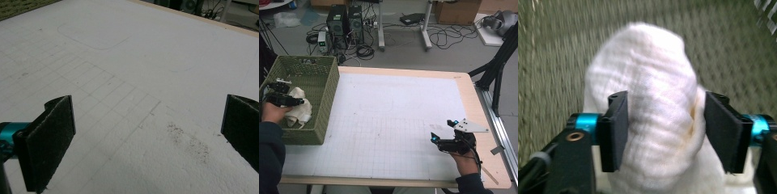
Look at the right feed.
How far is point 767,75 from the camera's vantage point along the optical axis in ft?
0.534

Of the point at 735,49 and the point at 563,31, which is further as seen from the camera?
the point at 563,31

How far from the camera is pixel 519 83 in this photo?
16.6 centimetres

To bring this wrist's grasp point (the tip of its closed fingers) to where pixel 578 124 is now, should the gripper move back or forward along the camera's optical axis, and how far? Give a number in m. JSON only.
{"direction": "back", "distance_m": 0.037}

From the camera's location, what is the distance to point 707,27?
18.4cm

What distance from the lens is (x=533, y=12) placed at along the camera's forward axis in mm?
207

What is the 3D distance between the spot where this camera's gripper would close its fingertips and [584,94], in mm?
85

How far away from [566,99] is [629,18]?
10.9 centimetres

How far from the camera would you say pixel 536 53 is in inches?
7.37

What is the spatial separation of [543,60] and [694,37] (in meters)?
0.160

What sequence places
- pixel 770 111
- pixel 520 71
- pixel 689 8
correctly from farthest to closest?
pixel 689 8
pixel 520 71
pixel 770 111

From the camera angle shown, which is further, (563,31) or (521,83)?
(563,31)

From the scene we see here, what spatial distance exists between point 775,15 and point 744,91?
0.267 ft

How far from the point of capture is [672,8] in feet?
0.641

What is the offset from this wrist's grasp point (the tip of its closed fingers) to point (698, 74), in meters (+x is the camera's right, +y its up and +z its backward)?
(0.038, 0.029, -0.055)

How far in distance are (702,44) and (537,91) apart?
0.171m

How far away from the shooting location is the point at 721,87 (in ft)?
0.533

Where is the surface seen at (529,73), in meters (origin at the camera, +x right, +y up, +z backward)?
(-0.120, 0.024, -0.179)

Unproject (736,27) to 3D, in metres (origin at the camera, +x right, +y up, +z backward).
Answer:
(0.093, 0.074, -0.183)

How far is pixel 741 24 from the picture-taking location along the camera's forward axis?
0.601ft

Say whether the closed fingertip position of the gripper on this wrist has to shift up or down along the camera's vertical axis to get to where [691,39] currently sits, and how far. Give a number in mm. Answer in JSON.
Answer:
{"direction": "up", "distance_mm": 67}

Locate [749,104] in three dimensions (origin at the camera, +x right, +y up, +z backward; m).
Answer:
(0.092, -0.007, -0.155)

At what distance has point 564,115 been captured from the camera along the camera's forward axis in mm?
163

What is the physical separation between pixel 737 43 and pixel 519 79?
8.51 inches

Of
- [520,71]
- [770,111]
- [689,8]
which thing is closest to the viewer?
[770,111]
